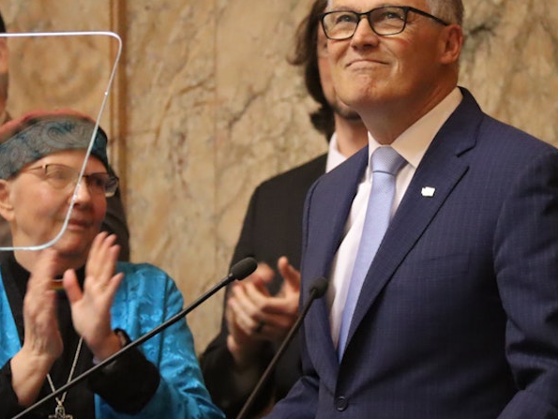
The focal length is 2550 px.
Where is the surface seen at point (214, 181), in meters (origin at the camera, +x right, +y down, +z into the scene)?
(-0.26, -0.11, 10.19)

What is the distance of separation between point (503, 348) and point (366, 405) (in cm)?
32

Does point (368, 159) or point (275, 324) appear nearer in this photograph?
point (368, 159)

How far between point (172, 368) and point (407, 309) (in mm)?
1711

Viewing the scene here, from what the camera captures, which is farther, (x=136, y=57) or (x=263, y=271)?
(x=136, y=57)

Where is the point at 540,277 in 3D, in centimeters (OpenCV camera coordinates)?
(48, 13, 472)

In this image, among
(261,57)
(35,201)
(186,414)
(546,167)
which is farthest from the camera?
(261,57)

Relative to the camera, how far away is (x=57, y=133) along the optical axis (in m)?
4.36

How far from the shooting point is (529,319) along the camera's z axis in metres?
4.69

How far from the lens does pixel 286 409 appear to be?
5.66 meters

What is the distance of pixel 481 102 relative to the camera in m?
9.21

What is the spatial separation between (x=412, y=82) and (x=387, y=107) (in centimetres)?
8

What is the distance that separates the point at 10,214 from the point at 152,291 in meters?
2.65

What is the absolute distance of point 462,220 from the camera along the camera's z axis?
504 centimetres

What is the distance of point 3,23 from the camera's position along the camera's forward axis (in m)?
9.53

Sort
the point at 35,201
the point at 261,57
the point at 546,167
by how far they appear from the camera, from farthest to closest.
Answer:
the point at 261,57 → the point at 546,167 → the point at 35,201

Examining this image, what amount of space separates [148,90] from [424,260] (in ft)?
18.4

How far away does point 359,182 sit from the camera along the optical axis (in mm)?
5799

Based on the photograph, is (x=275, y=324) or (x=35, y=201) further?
(x=275, y=324)

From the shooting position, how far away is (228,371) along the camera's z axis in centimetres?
851

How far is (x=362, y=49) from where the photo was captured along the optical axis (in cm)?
539

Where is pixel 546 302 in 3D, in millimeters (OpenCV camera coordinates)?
(491, 171, 4679)

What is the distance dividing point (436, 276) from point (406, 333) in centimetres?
13
